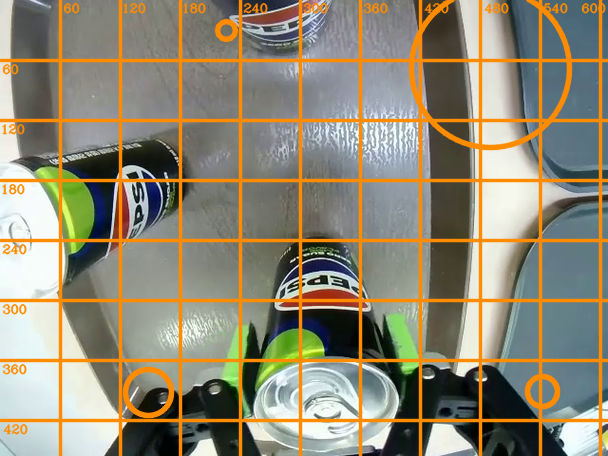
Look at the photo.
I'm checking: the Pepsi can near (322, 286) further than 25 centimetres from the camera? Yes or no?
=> No.
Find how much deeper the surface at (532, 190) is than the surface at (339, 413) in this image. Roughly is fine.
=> 10 centimetres.
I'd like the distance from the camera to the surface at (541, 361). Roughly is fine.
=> 26 centimetres.
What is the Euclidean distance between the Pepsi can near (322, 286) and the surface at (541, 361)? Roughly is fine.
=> 26 centimetres.
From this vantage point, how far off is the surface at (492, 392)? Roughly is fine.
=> 9 centimetres.
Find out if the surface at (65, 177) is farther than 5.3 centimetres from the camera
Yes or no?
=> Yes.
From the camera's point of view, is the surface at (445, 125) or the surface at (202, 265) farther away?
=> The surface at (202, 265).
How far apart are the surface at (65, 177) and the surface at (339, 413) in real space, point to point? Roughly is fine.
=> 12 centimetres.
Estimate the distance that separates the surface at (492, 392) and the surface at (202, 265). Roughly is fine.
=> 19 centimetres.
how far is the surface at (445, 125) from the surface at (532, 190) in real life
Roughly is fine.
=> 9 centimetres.
